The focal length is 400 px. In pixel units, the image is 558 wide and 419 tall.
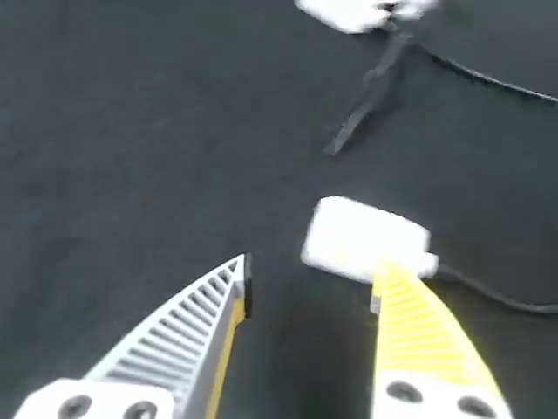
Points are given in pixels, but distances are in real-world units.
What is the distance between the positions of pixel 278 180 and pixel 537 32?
251 millimetres

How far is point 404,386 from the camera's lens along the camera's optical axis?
0.081 m

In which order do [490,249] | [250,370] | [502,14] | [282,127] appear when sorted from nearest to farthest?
[250,370] < [490,249] < [282,127] < [502,14]

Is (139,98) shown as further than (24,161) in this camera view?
Yes

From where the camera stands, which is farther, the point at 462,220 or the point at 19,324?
the point at 462,220

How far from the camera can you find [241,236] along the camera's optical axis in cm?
19.7

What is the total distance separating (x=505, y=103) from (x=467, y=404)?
0.242 metres

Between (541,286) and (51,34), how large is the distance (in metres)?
0.323

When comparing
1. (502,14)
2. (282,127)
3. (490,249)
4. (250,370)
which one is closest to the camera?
(250,370)

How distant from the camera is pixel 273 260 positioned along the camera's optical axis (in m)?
0.192

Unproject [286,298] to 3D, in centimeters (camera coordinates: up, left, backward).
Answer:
(-4.3, -0.7, -18.3)

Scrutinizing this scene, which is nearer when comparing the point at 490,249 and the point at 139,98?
the point at 490,249

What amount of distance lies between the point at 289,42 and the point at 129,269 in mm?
186

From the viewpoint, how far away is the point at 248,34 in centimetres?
27.5

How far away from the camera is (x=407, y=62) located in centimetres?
27.3

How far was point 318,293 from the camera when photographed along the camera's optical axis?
18.6 cm

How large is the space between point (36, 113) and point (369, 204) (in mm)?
193

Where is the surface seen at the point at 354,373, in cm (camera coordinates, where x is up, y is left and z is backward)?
(-7.1, -3.6, -16.9)

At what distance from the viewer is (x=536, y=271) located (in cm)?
20.1

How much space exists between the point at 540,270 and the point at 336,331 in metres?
0.113

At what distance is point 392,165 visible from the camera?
0.746ft

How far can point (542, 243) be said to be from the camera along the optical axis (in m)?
0.210

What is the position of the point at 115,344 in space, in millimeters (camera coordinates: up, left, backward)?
(-58, 65, -167)
